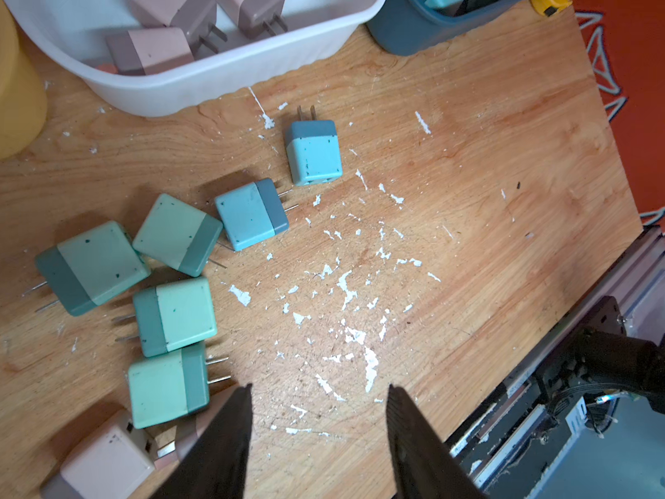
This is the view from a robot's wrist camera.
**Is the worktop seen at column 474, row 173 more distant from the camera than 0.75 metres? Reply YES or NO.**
NO

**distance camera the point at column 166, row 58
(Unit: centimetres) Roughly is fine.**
17 centimetres

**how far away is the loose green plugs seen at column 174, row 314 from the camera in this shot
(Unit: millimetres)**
180 millimetres

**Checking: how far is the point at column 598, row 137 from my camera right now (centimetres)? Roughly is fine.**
46 centimetres

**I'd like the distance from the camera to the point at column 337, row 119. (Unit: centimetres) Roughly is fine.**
27 centimetres

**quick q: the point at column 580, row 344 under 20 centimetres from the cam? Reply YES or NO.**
NO

